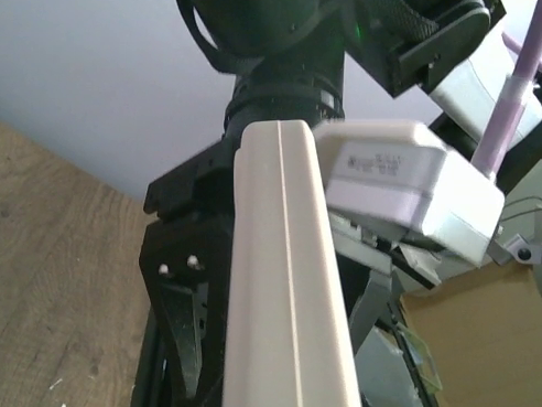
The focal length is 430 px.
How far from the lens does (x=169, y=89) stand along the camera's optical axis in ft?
2.17

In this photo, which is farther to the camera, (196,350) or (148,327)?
(148,327)

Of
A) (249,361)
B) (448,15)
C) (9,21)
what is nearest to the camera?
(249,361)

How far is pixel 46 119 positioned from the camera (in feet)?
2.19

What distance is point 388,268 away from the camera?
19.1cm

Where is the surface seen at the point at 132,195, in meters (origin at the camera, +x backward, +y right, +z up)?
(-0.743, -0.235, 0.013)

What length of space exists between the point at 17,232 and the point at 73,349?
156 mm

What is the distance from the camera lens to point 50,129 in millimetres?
676

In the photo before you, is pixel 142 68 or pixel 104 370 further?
pixel 142 68

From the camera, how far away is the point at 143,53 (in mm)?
631

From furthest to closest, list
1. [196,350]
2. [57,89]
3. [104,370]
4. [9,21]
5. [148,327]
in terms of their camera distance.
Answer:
[57,89] → [9,21] → [148,327] → [104,370] → [196,350]

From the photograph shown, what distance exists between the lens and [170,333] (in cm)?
16.6

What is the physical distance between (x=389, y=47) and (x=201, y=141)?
0.53 m

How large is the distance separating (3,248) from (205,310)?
385 mm

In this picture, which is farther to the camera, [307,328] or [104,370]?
[104,370]

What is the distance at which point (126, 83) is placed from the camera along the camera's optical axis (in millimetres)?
651

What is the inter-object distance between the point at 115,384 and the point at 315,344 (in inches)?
17.21

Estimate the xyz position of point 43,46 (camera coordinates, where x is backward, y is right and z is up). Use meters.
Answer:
(-0.617, -0.317, 0.218)

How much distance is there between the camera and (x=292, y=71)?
7.99 inches

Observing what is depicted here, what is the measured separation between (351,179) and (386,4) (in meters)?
0.10

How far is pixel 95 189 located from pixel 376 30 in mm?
541

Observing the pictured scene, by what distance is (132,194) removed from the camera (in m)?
0.74

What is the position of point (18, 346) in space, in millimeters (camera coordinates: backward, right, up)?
(-395, -234, -132)
